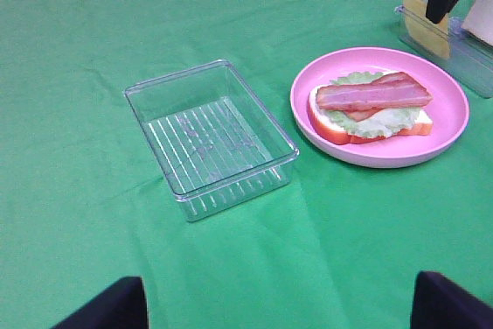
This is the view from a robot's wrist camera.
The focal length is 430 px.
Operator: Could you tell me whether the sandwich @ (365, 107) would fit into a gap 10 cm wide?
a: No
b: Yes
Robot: a
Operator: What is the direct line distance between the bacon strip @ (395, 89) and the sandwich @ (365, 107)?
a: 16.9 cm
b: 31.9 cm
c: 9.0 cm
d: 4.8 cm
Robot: d
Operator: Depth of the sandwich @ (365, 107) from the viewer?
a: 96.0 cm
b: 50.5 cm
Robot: b
